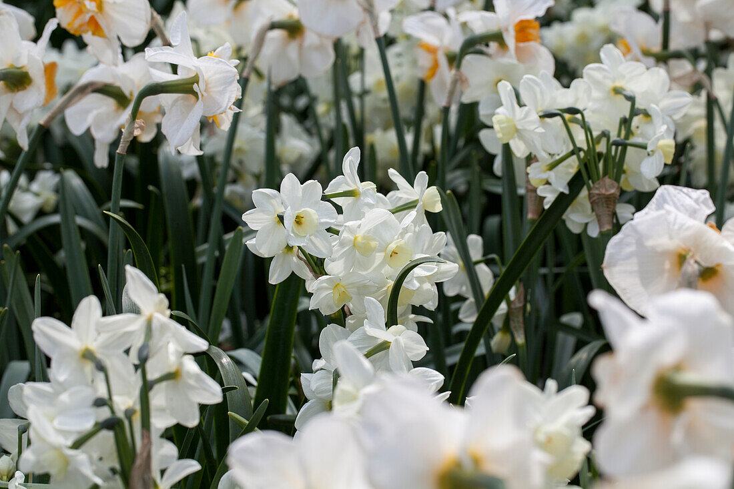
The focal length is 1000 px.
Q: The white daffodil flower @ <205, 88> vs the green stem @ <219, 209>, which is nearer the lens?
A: The white daffodil flower is nearer.
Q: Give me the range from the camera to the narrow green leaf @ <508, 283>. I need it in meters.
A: That's 0.54 metres.
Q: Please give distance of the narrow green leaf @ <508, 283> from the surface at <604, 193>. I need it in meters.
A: Straight line: 0.07 metres.
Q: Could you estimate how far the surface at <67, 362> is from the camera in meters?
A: 0.39 metres.
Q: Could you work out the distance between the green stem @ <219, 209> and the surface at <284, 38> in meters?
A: approx 0.19 metres
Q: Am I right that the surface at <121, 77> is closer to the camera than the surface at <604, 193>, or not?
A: nope
